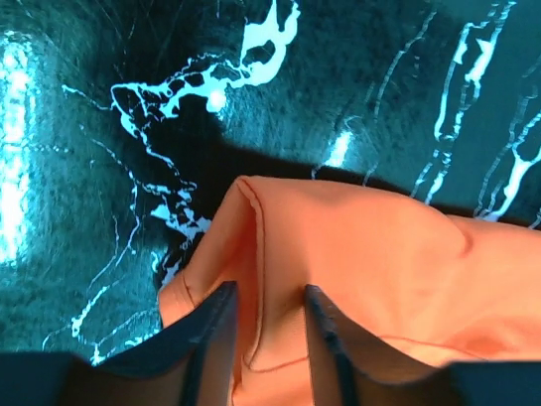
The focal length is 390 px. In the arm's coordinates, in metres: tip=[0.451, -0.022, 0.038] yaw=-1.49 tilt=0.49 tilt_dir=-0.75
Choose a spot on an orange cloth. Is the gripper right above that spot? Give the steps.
Orange cloth: pixel (449, 288)
Where the gripper would land: (270, 292)
Gap right in the picture ≈ 0.104 m
Gap up in the picture ≈ -0.031 m
Picture right, in the arm's axes = (cos(yaw), sin(yaw)) = (cos(-1.49), sin(-1.49)) = (0.081, -0.997)
Picture up, in the arm's axes = (-sin(yaw), cos(yaw)) = (0.997, 0.081)
Move = gap right × picture right + gap up × picture up = 0.104 × (0.081, -0.997) + (-0.031) × (0.997, 0.081) = (-0.022, -0.106) m
Target = tip + move = (0.451, -0.022) + (-0.022, -0.106) = (0.429, -0.128) m
Length of the move = √((-0.022)² + (-0.106)²) = 0.108 m
Lined up (within 0.02 m)? 0.108 ≥ 0.02, so no
